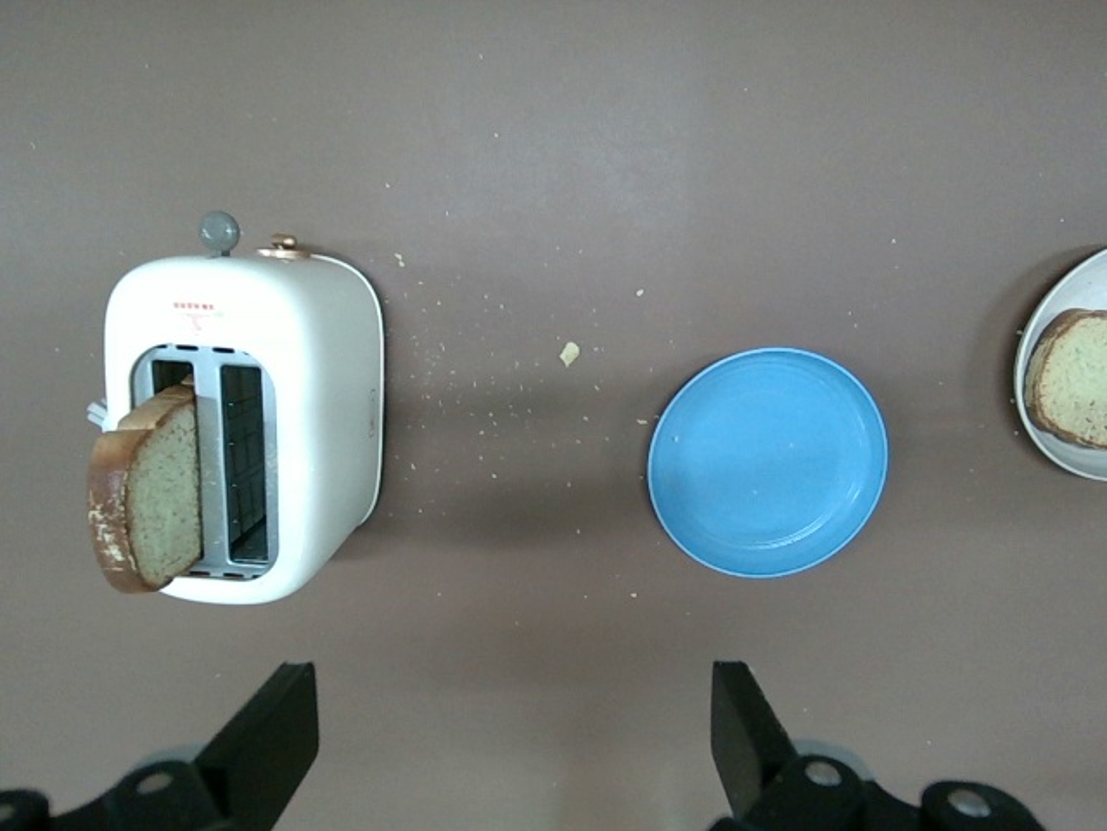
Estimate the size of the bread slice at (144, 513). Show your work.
Actual span ≈ 10.4 cm
Endpoints: (141, 405), (147, 590)
Apparent span = √((147 − 141)² + (590 − 405)²) = 185 px
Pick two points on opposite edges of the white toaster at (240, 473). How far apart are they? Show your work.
Actual span ≈ 21.9 cm
Endpoints: (236, 603), (247, 257)
Apparent span = √((247 − 236)² + (603 − 257)²) = 346 px
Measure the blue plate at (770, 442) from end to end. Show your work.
Actual span ≈ 19.8 cm
Endpoints: (682, 548), (854, 376)
Apparent span = √((854 − 682)² + (548 − 376)²) = 243 px
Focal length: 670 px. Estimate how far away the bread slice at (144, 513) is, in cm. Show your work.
Depth = focal length × actual span ÷ apparent span = 670 × 10.4 ÷ 185 = 37.7 cm
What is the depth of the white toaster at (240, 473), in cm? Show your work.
Depth = focal length × actual span ÷ apparent span = 670 × 21.9 ÷ 346 = 42.4 cm
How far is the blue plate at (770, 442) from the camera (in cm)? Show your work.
Depth = focal length × actual span ÷ apparent span = 670 × 19.8 ÷ 243 = 54.6 cm
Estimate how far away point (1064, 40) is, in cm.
49.6
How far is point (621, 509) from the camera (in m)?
0.586
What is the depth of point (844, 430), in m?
0.558
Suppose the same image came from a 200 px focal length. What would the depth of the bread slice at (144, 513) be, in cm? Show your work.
Depth = focal length × actual span ÷ apparent span = 200 × 10.4 ÷ 185 = 11.2 cm
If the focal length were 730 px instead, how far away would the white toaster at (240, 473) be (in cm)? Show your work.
Depth = focal length × actual span ÷ apparent span = 730 × 21.9 ÷ 346 = 46.2 cm
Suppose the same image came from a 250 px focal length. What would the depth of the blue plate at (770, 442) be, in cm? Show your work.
Depth = focal length × actual span ÷ apparent span = 250 × 19.8 ÷ 243 = 20.4 cm
